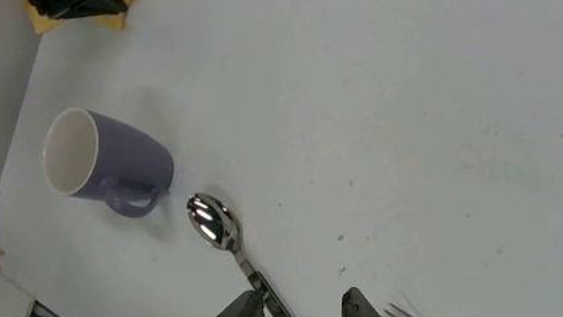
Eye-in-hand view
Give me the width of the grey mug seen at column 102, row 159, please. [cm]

7.7

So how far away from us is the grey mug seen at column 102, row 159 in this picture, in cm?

45.1

